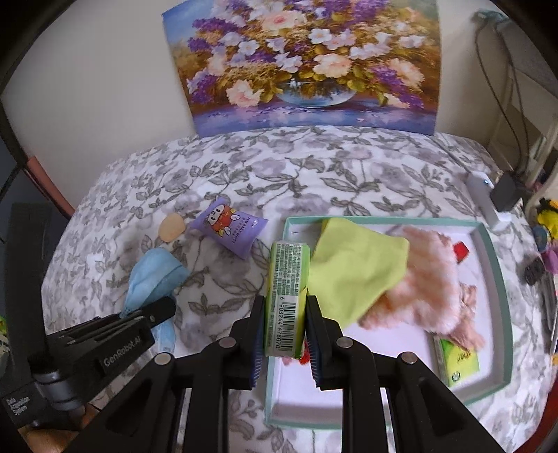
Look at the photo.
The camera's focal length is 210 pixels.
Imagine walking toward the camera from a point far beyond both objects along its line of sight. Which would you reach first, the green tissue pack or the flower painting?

The flower painting

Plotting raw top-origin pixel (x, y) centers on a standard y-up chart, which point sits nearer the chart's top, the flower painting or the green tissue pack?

The green tissue pack

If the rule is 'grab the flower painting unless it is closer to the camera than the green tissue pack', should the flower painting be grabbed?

Yes

